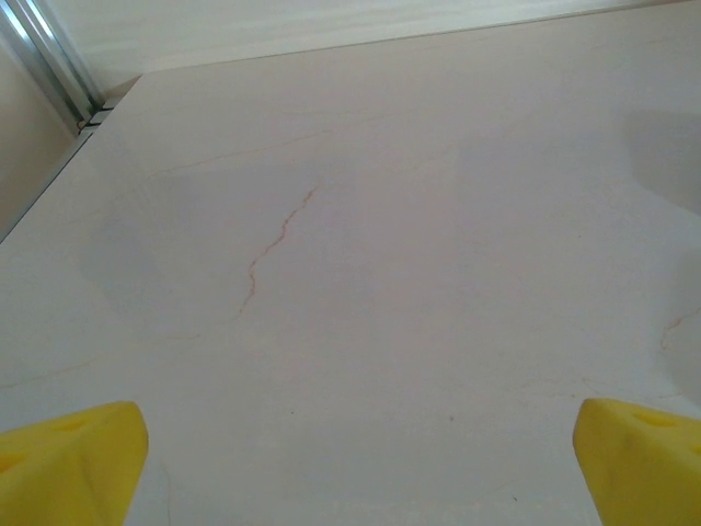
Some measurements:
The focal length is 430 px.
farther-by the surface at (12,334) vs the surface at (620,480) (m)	0.146
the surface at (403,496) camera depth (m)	0.145
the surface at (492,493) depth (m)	0.142
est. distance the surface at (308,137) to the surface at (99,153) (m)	0.174
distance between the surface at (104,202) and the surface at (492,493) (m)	0.290
